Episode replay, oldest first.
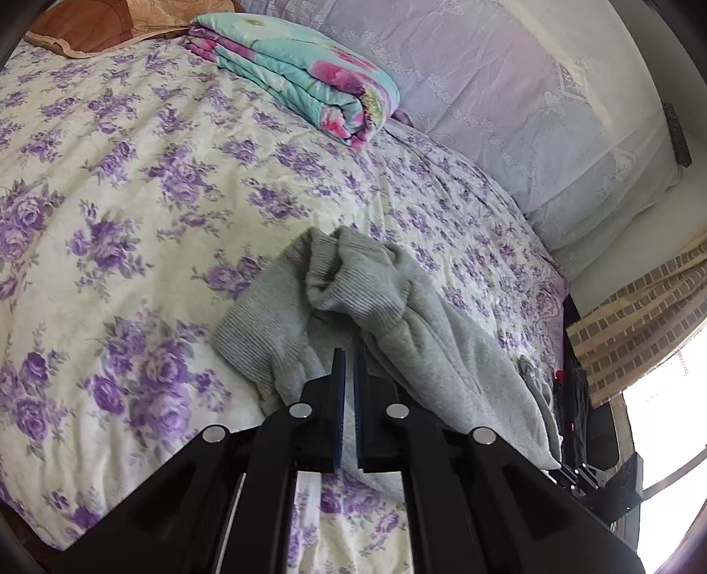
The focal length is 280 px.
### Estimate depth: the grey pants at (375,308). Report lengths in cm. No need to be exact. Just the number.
14

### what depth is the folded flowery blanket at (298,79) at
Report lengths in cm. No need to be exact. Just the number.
36

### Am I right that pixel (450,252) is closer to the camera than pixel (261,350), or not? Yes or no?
no

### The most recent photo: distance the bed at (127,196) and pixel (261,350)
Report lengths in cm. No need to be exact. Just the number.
15

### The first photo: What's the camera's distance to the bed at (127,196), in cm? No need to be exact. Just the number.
14

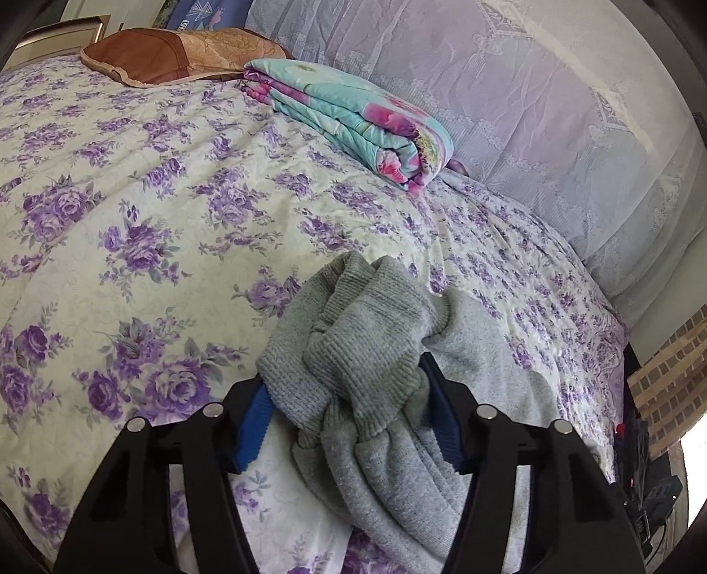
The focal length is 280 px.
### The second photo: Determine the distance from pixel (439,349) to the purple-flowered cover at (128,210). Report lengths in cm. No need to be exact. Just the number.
20

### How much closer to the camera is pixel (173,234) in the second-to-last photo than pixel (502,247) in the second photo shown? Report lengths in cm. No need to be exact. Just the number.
48

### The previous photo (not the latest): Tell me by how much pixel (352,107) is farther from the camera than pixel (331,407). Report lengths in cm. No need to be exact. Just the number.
31

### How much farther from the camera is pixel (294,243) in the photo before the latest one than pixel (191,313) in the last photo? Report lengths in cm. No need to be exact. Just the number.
6

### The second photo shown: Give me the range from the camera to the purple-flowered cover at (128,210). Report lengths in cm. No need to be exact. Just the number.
13

